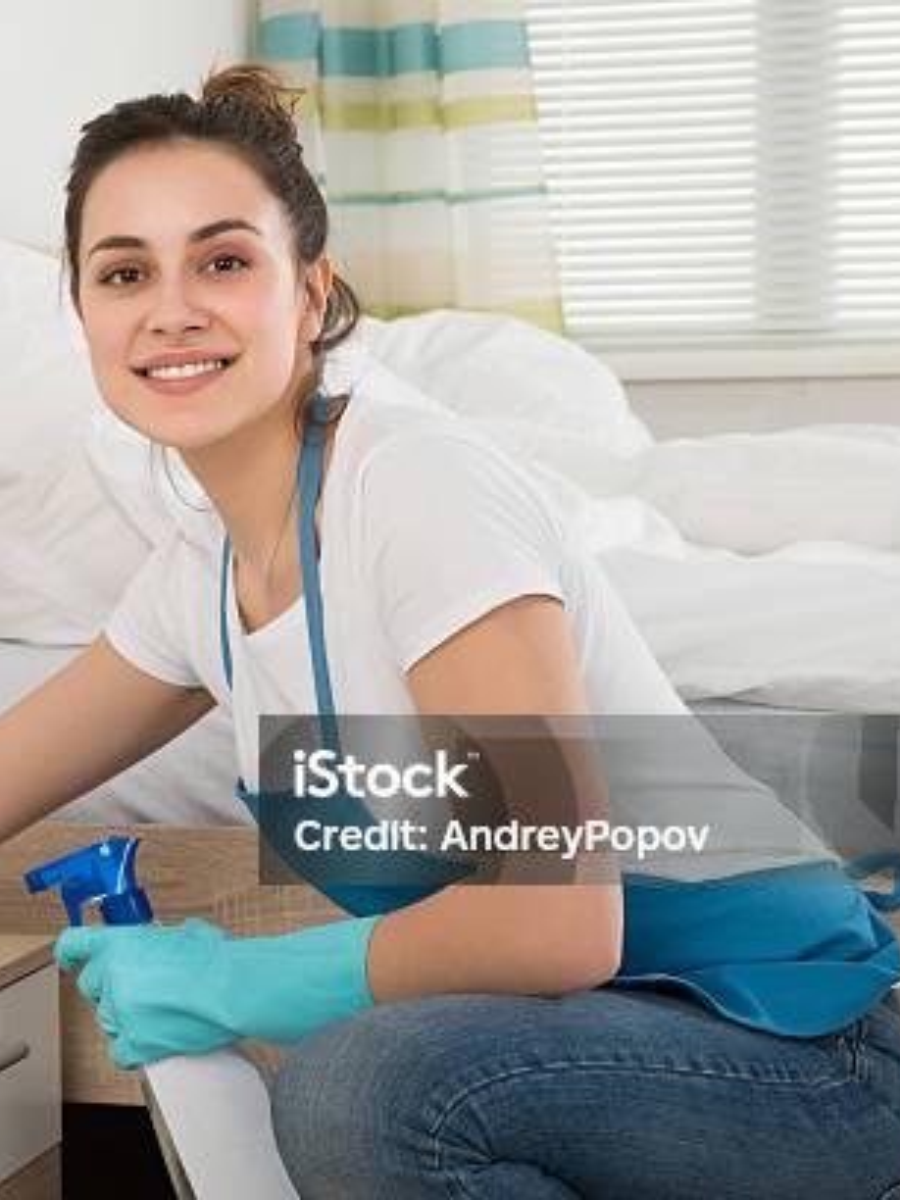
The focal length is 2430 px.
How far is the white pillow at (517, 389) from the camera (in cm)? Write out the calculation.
Edges: (346, 345), (635, 414)
True size ≈ 38.2 cm
Size in pixels = √((635 - 346)² + (414 - 345)²) = 297 px
Distance from the camera = focal length · true size / size in pixels = 2430 · 38.2 / 297 = 312.5 cm
